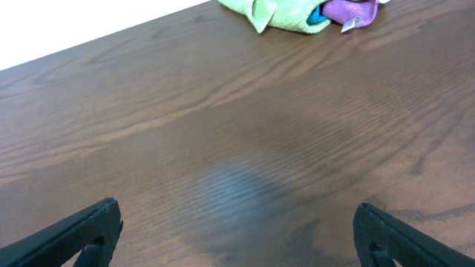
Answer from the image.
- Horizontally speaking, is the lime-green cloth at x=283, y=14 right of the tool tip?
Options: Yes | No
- Yes
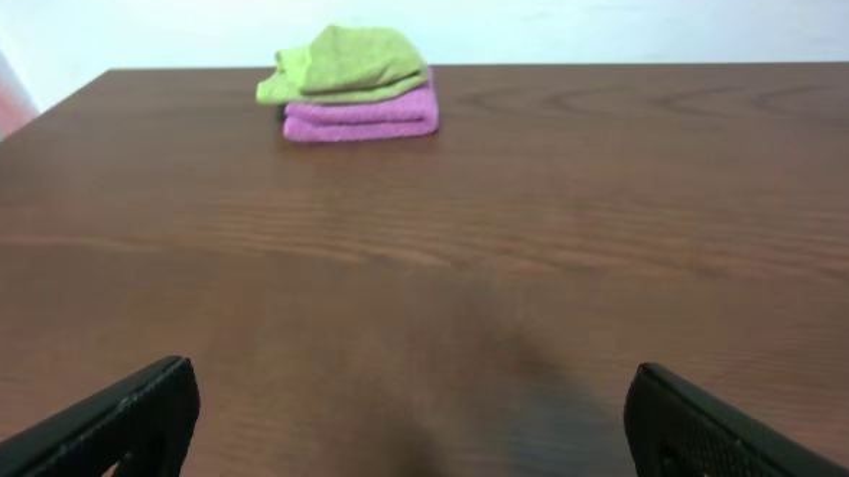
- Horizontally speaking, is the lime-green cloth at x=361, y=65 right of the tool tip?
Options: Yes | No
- No
